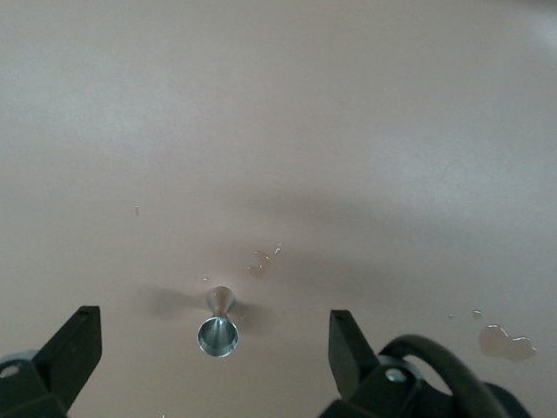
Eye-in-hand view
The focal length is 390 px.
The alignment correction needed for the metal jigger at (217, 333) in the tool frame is 1.6 cm left and 14.7 cm down.
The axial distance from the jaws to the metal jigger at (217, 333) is 29.1 cm.
